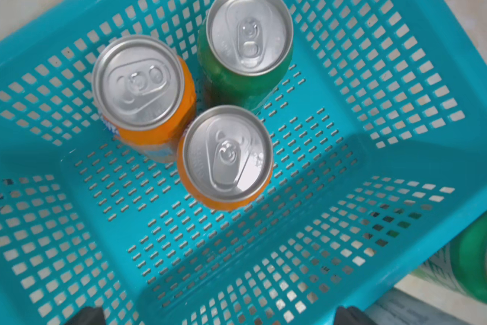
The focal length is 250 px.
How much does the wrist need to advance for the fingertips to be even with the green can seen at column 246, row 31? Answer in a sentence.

Along the gripper's pointing direction, the green can seen at column 246, row 31 lies ahead of the fingertips by 112 millimeters.

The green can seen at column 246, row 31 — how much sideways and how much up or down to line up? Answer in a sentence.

To line the gripper up with the green can seen at column 246, row 31, it should move 21 millimeters to the right and 91 millimeters up.

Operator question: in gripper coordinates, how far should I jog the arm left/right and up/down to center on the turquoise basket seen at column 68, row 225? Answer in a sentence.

The in-plane displacement from the gripper axis to the turquoise basket seen at column 68, row 225 amounts to 130 millimeters to the left and 53 millimeters down.

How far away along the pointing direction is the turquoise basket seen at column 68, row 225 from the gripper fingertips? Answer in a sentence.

Measured along the approach axis, the fingertips are short of the turquoise basket seen at column 68, row 225 by 118 millimeters.

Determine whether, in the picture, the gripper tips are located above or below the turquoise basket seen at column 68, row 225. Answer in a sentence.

The gripper tips appear below the turquoise basket seen at column 68, row 225 in the picture.

